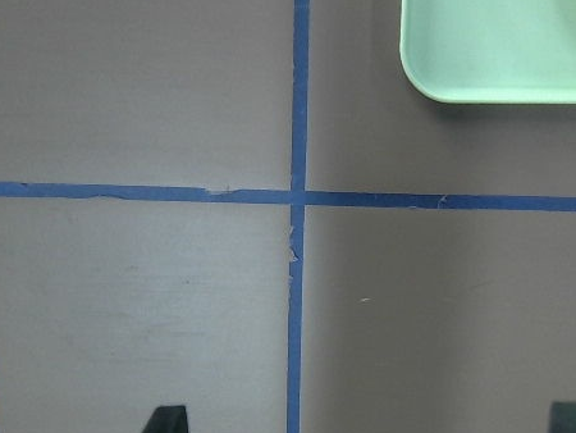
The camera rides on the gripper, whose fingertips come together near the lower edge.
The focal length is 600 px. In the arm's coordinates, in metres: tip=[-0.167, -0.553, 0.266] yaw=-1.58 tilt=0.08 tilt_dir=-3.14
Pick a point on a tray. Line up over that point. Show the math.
Tray: pixel (490, 35)
Going straight down, the gripper lands at: (348, 219)
Error right in the picture ≈ 0.091 m
Error up in the picture ≈ 0.117 m
Picture right, in the arm's axes = (cos(yaw), sin(yaw)) = (cos(-1.58), sin(-1.58)) = (-0.009, -1.000)
Picture up, in the arm's axes = (-sin(yaw), cos(yaw)) = (1.000, -0.009)
Move = error right · picture right + error up · picture up = 0.091 · (-0.009, -1.000) + 0.117 · (1.000, -0.009) = (0.116, -0.092) m
Goal = tip + move = (-0.167, -0.553) + (0.116, -0.092) = (-0.051, -0.645) m
Length of the move = √(0.116² + (-0.092)²) = 0.148 m
Lined up already (within 0.02 m)? 0.148 ≥ 0.02, so no
